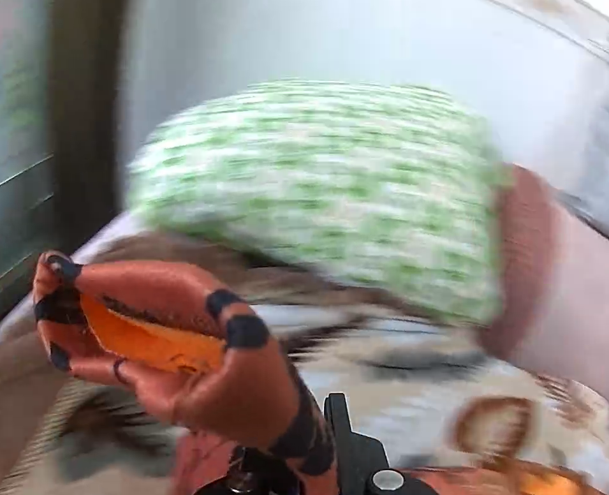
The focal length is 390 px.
Range to the spot at <42, 173>?
27.7 inches
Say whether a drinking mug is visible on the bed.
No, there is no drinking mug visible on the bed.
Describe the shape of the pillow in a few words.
Plump, rounded rectangle
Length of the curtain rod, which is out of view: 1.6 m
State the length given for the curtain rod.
The curtain rod's length is given as 1.6 m.
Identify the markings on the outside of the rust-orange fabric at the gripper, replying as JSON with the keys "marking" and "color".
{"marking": "spots", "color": "black"}
how far away is the leaf-print blanket @ <532, 407> from the camera in this shot
17.5 inches
